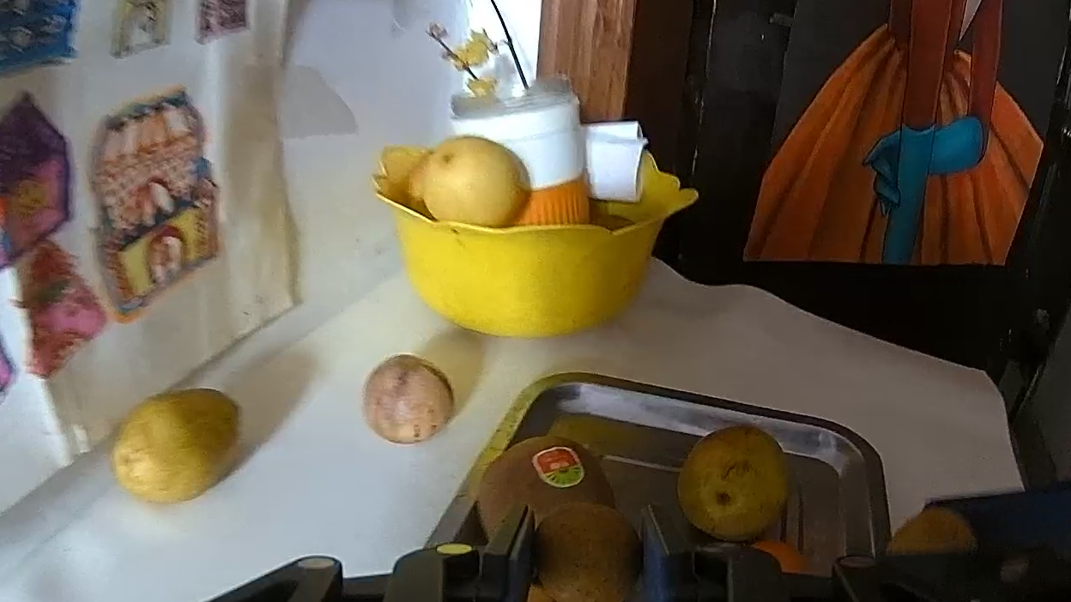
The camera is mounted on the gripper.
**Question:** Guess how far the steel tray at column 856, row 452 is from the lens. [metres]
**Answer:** around 0.331 m

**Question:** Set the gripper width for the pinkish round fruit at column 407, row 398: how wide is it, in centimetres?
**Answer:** around 4.8 cm

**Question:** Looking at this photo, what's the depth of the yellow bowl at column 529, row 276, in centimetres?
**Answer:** around 36.6 cm

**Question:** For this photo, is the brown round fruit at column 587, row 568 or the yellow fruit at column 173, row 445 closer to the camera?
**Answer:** the brown round fruit

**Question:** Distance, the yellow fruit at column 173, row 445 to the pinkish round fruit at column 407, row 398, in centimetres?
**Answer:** around 12.2 cm

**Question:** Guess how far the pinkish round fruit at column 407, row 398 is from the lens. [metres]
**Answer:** around 0.315 m

